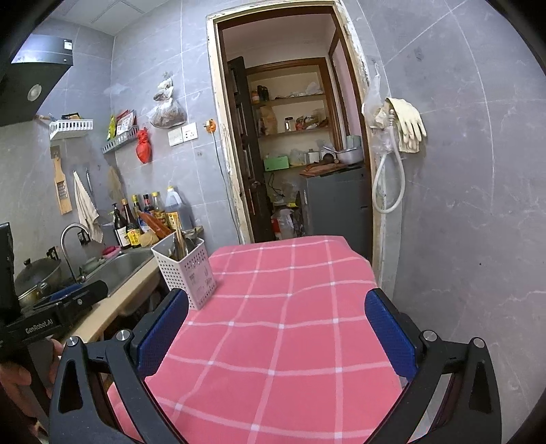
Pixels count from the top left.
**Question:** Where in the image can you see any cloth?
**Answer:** (289, 324)

